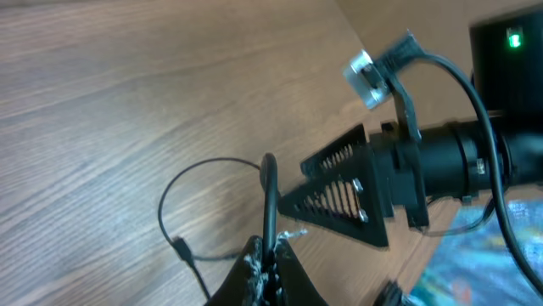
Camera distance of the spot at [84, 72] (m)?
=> 0.423 metres
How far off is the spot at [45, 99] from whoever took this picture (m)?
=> 0.387 metres
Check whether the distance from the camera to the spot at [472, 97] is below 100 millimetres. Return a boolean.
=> false
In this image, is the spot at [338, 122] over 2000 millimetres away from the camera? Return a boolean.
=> false
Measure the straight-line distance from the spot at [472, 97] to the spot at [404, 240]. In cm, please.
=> 54.6 centimetres
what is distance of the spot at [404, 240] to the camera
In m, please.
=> 0.648 metres
